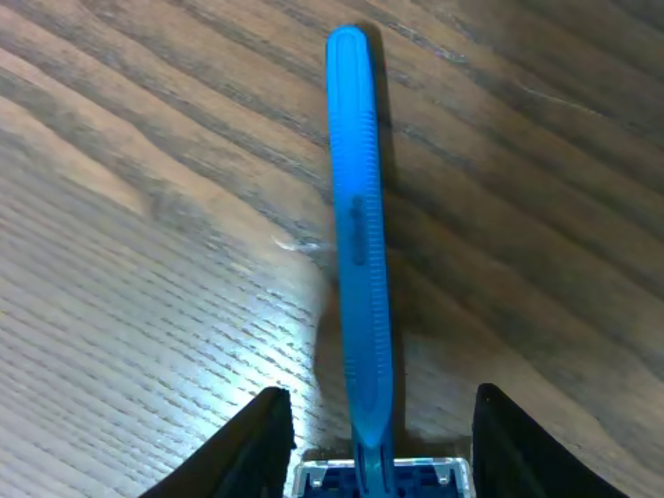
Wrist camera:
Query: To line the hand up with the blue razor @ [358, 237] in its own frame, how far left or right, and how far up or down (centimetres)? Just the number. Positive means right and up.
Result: [-0.2, 3.2]
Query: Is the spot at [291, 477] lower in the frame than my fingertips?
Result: yes
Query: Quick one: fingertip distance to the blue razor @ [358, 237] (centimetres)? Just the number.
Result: 3.7
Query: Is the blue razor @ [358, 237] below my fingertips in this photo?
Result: no
